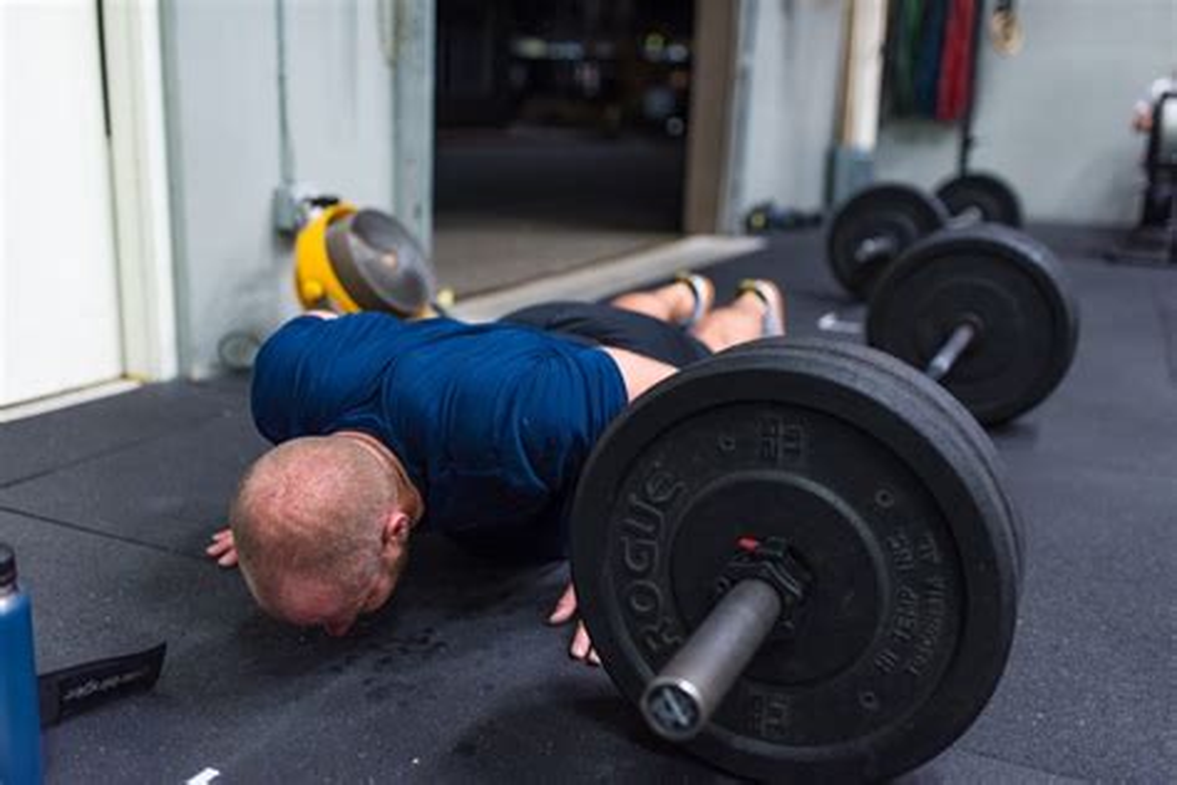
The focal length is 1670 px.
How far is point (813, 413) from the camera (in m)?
1.99
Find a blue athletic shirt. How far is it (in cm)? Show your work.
Pixel: (445, 408)
Endpoints: (257, 363), (594, 443)
Span in the image = √((594 - 257)² + (443 - 363)²) = 346 px
Actual span ≈ 48.5 cm
Distance = focal length × actual span / span in the image = 1670 × 48.5 / 346 = 234.1 cm
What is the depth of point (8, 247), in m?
3.32
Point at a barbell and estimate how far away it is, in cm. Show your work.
Pixel: (979, 319)
Endpoints: (885, 272), (1071, 361)
Span in the image = √((1071 - 885)² + (361 - 272)²) = 206 px
Actual span ≈ 43.9 cm
Distance = focal length × actual span / span in the image = 1670 × 43.9 / 206 = 355.9 cm
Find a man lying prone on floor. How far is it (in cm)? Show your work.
Pixel: (448, 435)
Endpoints: (209, 550), (771, 286)
Span in the image = √((771 - 209)² + (550 - 286)²) = 621 px
Actual span ≈ 86.1 cm
Distance = focal length × actual span / span in the image = 1670 × 86.1 / 621 = 231.5 cm
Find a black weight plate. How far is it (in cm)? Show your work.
Pixel: (934, 401)
Endpoints: (763, 339), (1024, 527)
Span in the image = √((1024 - 763)² + (527 - 339)²) = 322 px
Actual span ≈ 39.0 cm
Distance = focal length × actual span / span in the image = 1670 × 39.0 / 322 = 202.3 cm
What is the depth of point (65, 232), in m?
3.45
